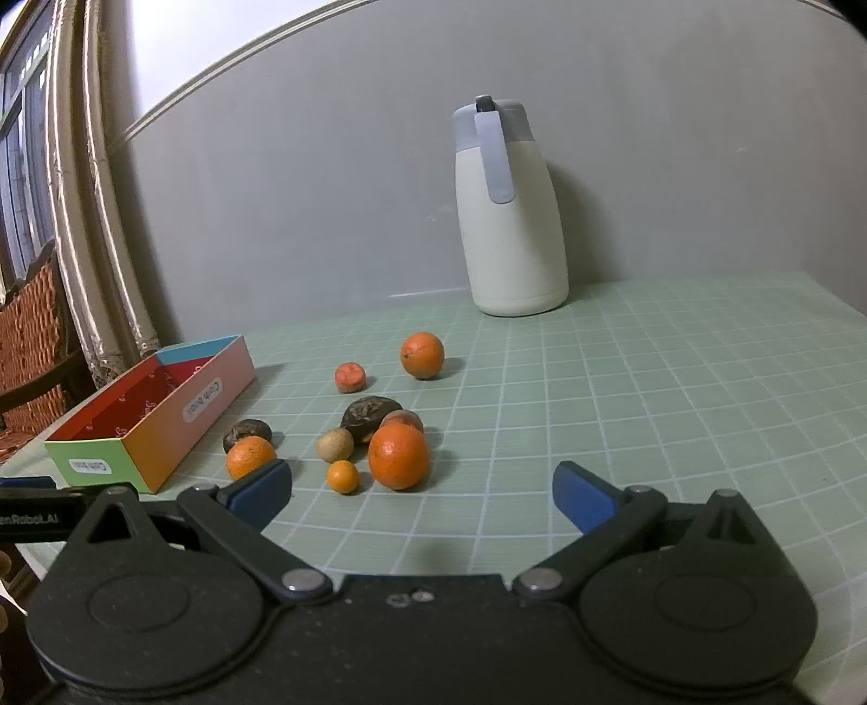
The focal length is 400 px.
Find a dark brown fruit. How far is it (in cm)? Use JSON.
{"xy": [362, 417], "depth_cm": 28.8}
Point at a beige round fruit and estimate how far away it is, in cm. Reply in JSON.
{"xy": [335, 444], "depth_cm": 27.3}
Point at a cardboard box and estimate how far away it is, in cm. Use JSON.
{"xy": [140, 427], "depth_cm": 27.7}
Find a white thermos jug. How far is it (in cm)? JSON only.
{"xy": [516, 258], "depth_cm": 45.0}
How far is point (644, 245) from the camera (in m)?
0.515
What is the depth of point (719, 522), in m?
0.070
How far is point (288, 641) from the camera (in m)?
0.042
